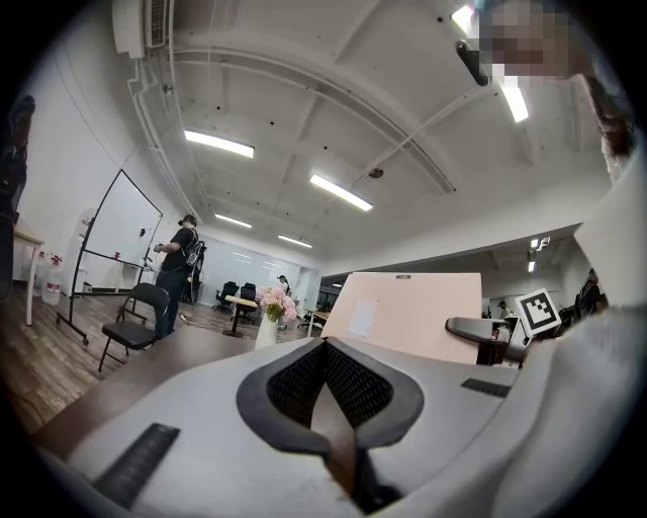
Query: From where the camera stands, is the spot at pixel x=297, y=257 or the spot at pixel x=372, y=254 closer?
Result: spot at pixel x=372, y=254
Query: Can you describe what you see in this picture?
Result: From a wrist-level view, I see a large room with a white ceiling and strip lights, a person in dark clothes standing near a whiteboard, some chairs, a vase of flowers and a pale pinkish box-like object, with part of another person close by at the upper right.
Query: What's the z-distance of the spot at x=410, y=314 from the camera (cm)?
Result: 27
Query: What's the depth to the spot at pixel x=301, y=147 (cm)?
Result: 258
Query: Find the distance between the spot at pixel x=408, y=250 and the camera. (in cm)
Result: 310
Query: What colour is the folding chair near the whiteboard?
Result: The folding chair near the whiteboard is black.
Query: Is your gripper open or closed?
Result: It looks open.
